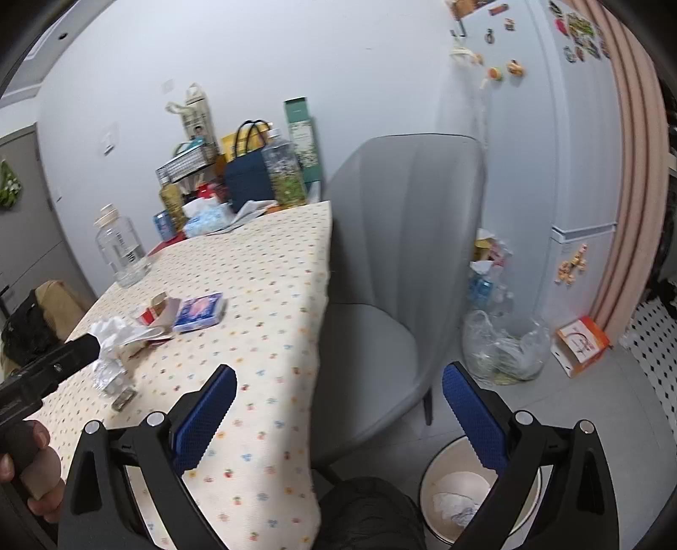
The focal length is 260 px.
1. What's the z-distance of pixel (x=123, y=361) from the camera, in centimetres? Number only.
27.8
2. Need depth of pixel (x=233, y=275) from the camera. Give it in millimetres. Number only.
421
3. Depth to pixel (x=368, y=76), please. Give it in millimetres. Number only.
831
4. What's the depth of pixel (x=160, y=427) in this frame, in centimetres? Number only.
5.6
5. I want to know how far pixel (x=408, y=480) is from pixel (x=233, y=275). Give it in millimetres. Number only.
800
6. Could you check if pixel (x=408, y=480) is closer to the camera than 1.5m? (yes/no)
Yes.
